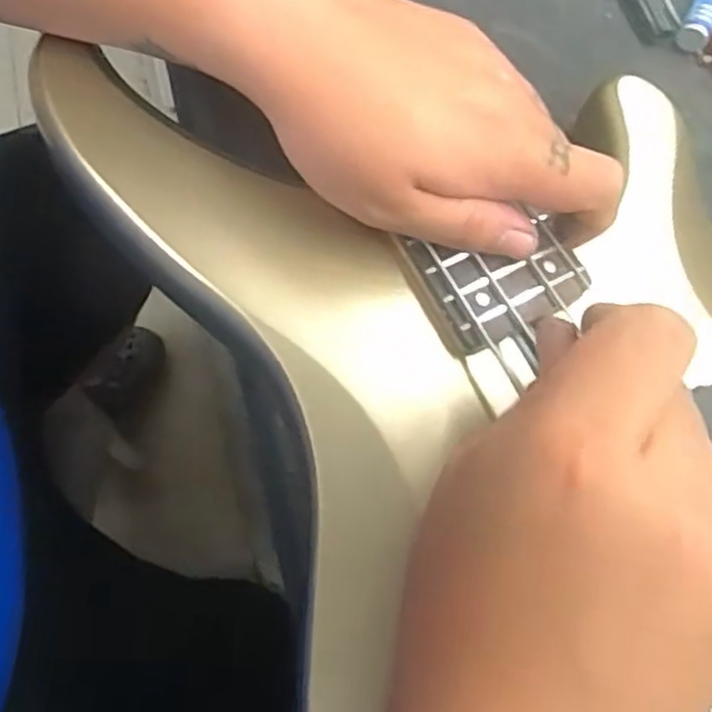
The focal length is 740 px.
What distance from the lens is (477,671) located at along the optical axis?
0.208 metres

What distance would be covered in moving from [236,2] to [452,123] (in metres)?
0.091

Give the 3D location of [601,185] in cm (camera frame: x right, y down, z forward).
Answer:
(9.1, -6.6, 27.5)

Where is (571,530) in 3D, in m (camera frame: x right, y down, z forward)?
(0.051, 0.040, 0.191)

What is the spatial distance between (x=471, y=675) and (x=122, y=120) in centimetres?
24.5

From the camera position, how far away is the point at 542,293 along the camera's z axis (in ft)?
0.982

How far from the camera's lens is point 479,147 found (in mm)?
269

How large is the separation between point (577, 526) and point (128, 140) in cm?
23.0

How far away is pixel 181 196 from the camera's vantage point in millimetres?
301

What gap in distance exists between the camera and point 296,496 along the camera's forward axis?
0.322 metres

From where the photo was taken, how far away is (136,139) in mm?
303

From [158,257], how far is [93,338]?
306mm

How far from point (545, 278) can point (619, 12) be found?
9.29 inches

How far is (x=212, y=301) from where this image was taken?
29.4cm

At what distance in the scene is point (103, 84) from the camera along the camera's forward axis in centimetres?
30.7

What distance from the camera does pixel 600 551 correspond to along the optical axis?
0.190 metres

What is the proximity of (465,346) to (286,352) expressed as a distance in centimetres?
7.0

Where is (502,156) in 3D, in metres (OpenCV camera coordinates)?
(0.054, -0.076, 0.271)
